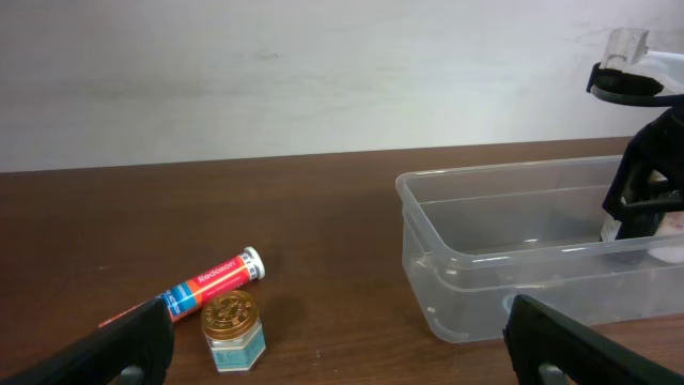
For the jar to stay on its side of the gripper but get farther away, must it move right or left in the camera's view?
left
When the jar is dragged toward the photo's centre, which side of it trails, right or left?
left
Pushing it toward the image centre, which direction does the container at <504, 220> go: right or left?
left
